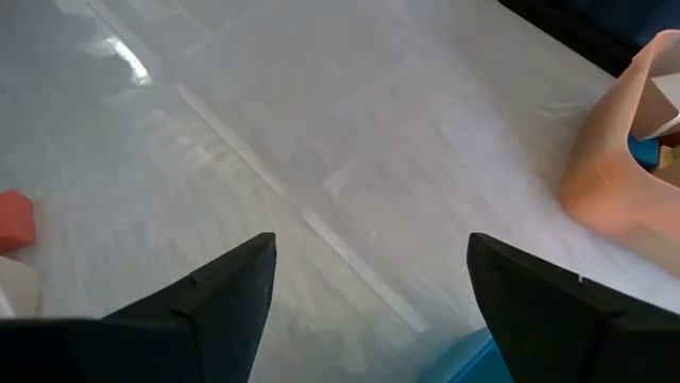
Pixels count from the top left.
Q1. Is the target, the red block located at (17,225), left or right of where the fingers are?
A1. Left.

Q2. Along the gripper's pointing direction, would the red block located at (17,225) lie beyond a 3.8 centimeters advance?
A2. Yes.

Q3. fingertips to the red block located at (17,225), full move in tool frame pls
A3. Left 19.4 centimeters, then down 3.2 centimeters, then forward 8.0 centimeters.

